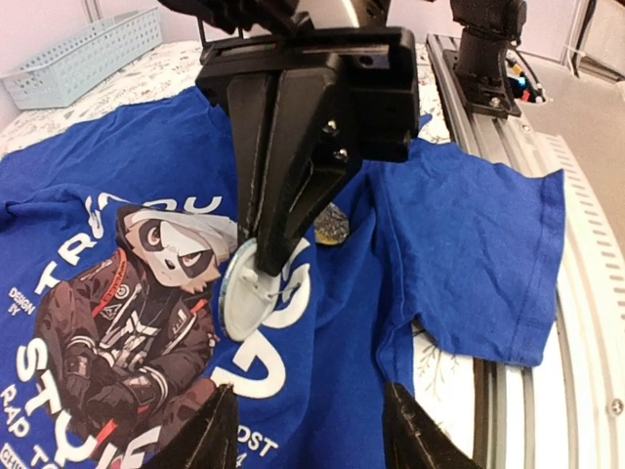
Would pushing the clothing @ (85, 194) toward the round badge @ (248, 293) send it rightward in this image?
yes
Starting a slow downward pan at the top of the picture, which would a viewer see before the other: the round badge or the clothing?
the clothing
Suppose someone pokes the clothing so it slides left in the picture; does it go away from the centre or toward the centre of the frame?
away from the centre
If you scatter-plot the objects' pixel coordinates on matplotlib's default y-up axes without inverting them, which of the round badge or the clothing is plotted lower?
the clothing
